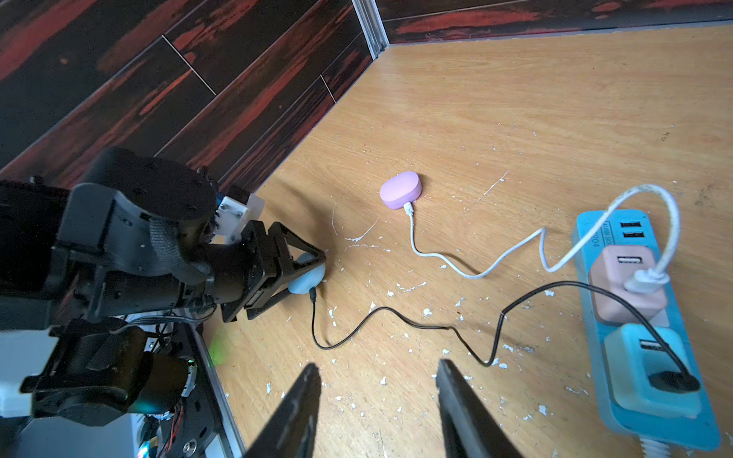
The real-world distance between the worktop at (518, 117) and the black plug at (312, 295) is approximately 37 cm.
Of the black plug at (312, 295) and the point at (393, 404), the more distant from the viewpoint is the black plug at (312, 295).
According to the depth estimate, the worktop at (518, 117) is 37 cm from the camera.
